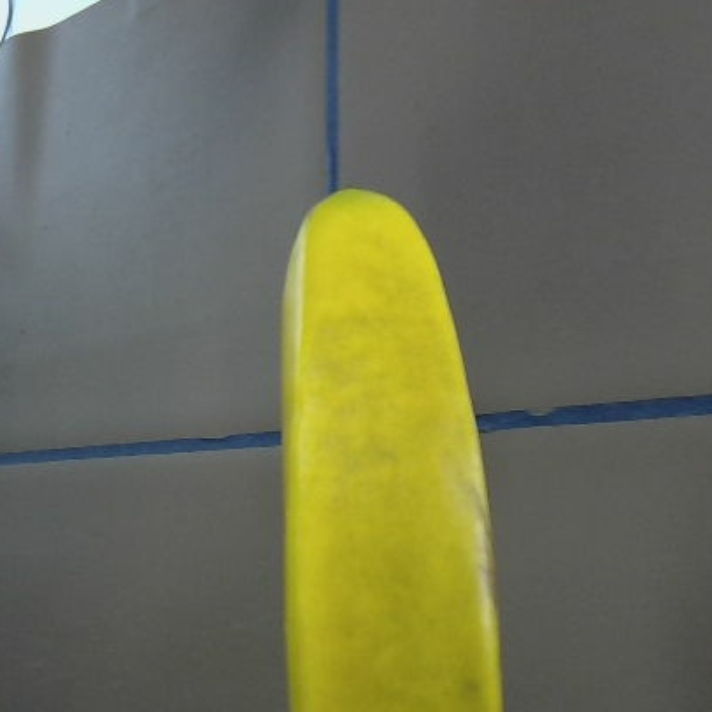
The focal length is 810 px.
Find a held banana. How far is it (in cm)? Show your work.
Pixel: (395, 556)
Endpoints: (285, 520), (489, 510)
Size in pixels = √((489 - 285)² + (520 - 510)²) = 204 px
Actual size ≈ 3.1 cm
Depth = focal length × actual size / size in pixels = 810 × 3.1 / 204 = 12.3 cm
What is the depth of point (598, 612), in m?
0.406
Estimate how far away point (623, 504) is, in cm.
40.7
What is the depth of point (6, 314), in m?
0.723
